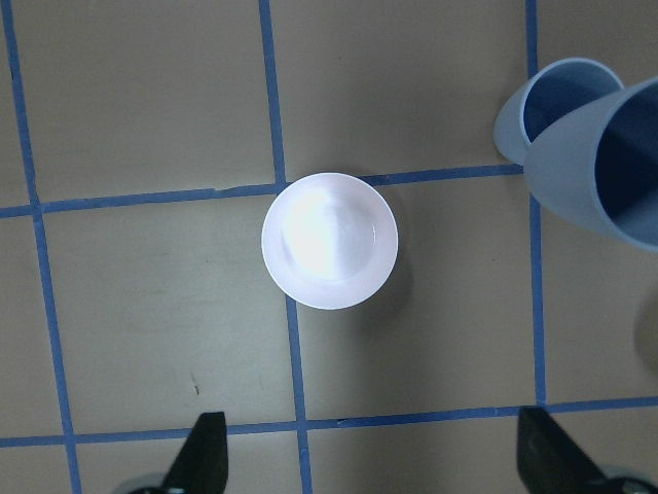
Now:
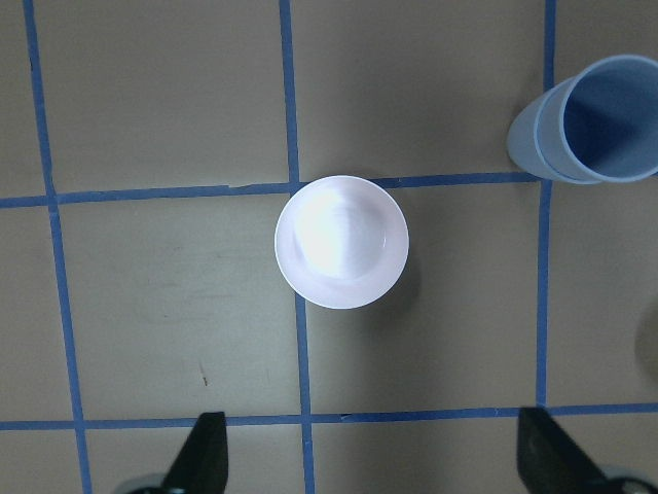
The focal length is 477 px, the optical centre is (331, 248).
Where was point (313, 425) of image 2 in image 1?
[309, 432]
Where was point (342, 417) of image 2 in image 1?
[339, 422]
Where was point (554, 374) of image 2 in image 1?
[553, 369]
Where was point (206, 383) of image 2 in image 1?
[197, 392]
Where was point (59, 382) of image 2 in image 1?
[47, 396]
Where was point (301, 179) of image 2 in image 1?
[288, 179]
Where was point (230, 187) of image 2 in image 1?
[216, 190]
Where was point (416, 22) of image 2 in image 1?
[398, 17]
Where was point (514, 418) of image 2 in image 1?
[514, 417]
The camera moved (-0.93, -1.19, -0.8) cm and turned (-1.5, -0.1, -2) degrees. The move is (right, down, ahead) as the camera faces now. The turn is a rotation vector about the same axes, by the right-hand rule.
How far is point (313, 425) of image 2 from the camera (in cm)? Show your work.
Match in image 1: (309, 432)
Lens distortion: small
Corrected for the turn = (309, 432) rotated by (1.5, 0.1, 2) degrees = (304, 417)
Parallax in x = 304 - 313 = -9 px, too small to triangulate
Depth ~ 49.5 cm
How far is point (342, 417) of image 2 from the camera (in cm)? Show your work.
Match in image 1: (339, 422)
Lens distortion: small
Corrected for the turn = (339, 422) rotated by (1.5, 0.1, 2) degrees = (334, 408)
Parallax in y = 408 - 417 = -9 px, too small to triangulate
Depth ~ 49.2 cm
